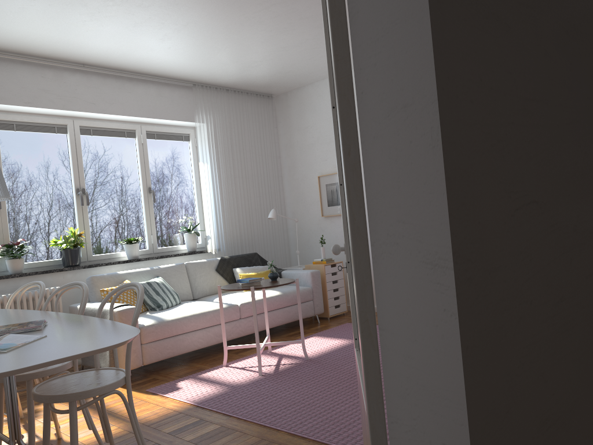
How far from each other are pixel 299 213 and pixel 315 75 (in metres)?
1.78

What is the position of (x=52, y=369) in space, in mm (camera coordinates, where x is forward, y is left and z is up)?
(2619, 1245, -703)

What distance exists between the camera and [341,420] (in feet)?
9.44

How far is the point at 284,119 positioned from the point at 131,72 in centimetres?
219

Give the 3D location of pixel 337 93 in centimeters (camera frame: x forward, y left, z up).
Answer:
(59, -5, 16)

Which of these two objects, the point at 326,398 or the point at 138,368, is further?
the point at 138,368

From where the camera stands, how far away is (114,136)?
5.57 m

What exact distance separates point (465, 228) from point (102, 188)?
5415 millimetres

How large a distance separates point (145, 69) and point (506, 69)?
5315mm

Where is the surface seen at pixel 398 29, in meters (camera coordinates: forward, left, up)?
(0.55, -0.11, 0.22)

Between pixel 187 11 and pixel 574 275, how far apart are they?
13.1ft

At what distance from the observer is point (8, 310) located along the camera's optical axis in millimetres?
3174

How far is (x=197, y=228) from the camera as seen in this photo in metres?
6.30

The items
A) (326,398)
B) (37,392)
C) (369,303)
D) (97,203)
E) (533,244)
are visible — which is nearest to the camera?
(369,303)

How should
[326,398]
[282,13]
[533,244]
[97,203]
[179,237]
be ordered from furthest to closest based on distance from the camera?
[179,237], [97,203], [282,13], [326,398], [533,244]

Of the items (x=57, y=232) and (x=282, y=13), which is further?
(x=57, y=232)

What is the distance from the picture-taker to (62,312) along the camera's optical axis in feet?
15.2

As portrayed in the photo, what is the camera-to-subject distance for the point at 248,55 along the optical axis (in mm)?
5275

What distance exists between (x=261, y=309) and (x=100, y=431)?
7.29ft

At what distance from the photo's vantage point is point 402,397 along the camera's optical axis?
1.90ft

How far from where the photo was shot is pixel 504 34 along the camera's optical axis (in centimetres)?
66

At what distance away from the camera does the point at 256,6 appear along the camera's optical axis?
4.13 metres

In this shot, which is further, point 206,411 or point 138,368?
point 138,368
